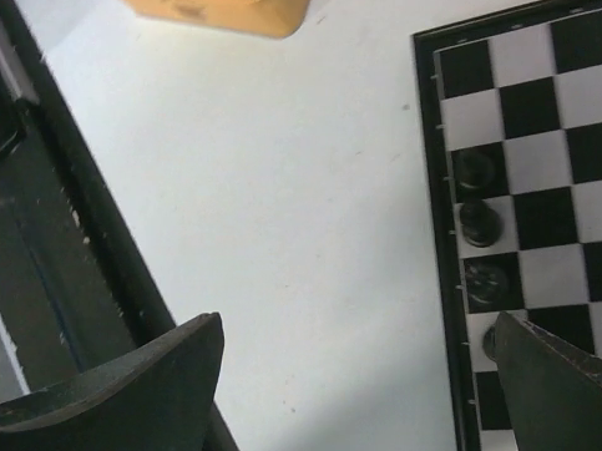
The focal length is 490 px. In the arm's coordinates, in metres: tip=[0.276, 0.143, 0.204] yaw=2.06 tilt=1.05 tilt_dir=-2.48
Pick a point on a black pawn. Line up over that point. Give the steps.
Black pawn: pixel (481, 222)
Where the gripper would land: (439, 331)
Gap right in the picture ≈ 0.032 m
Gap up in the picture ≈ 0.064 m
Picture right, in the arm's axes = (cos(yaw), sin(yaw)) = (cos(2.06), sin(2.06)) = (-0.470, 0.883)
Picture up, in the arm's axes = (-sin(yaw), cos(yaw)) = (-0.883, -0.470)
Move = gap right × picture right + gap up × picture up = 0.032 × (-0.470, 0.883) + 0.064 × (-0.883, -0.470) = (-0.072, -0.002) m
Target = tip + move = (0.276, 0.143) + (-0.072, -0.002) = (0.204, 0.141) m
Distance to move = √((-0.072)² + (-0.002)²) = 0.072 m
Lined up already (within 0.02 m)? 0.072 ≥ 0.02, so no
